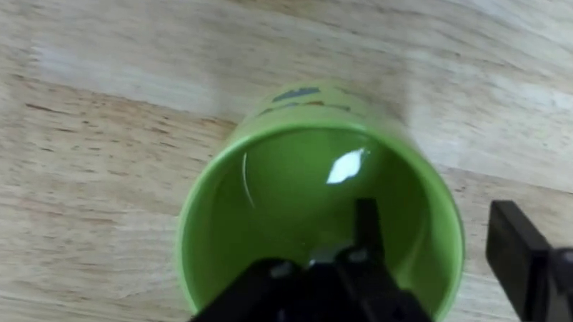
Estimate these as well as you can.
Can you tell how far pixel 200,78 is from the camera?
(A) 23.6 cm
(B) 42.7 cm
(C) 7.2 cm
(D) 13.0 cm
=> (A)
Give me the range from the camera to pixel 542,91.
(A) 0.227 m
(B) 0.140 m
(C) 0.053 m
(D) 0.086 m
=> (A)
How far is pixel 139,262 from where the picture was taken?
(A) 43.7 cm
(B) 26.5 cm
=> (B)
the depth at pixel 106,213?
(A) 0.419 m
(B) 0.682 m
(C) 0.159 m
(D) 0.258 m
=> (D)
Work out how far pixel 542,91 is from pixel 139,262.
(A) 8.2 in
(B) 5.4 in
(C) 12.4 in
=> (A)
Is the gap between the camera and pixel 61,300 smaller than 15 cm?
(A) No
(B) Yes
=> (A)
